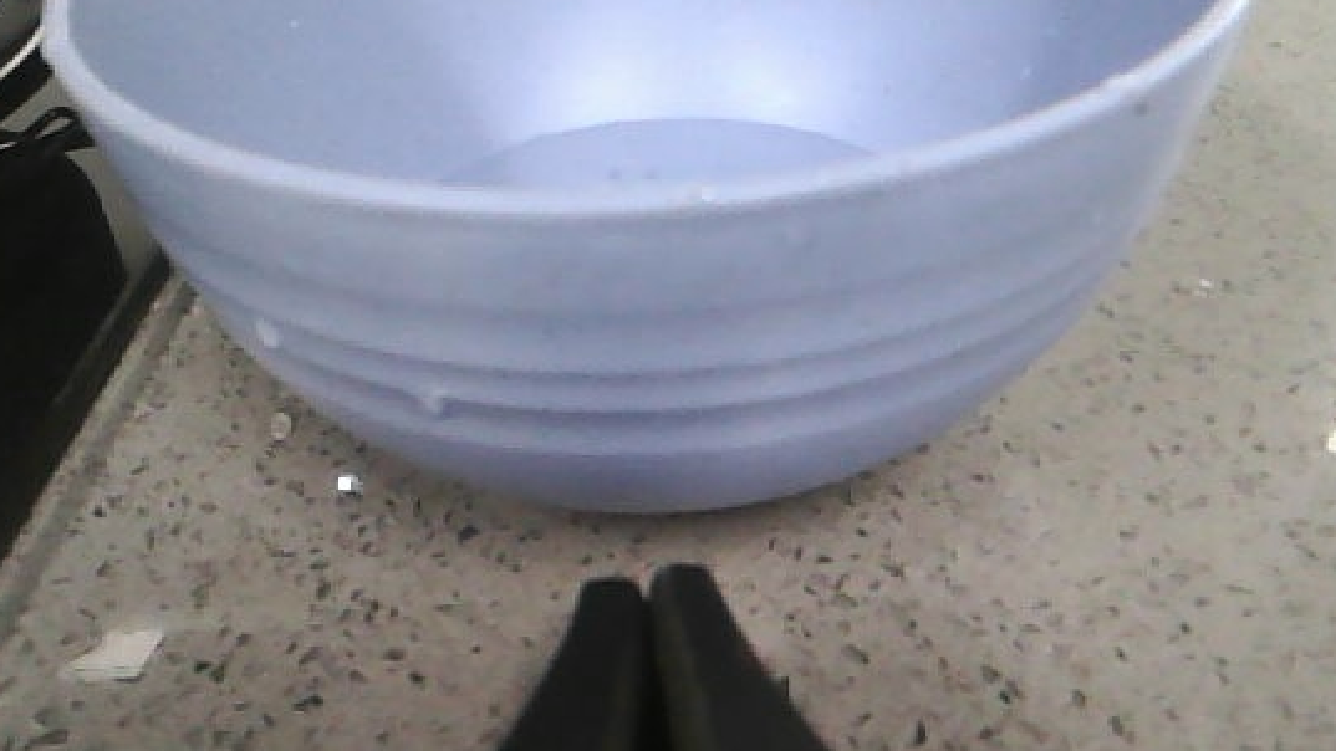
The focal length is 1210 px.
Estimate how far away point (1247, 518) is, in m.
0.170
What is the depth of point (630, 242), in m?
0.102
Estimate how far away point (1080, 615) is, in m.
0.158
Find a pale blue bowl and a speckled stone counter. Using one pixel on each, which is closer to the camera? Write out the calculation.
Pale blue bowl: at (668, 138), depth ≈ 23.8 cm
Speckled stone counter: at (1088, 680), depth ≈ 15.0 cm
Compare the depths: 15.0 < 23.8
Closer to the camera: speckled stone counter
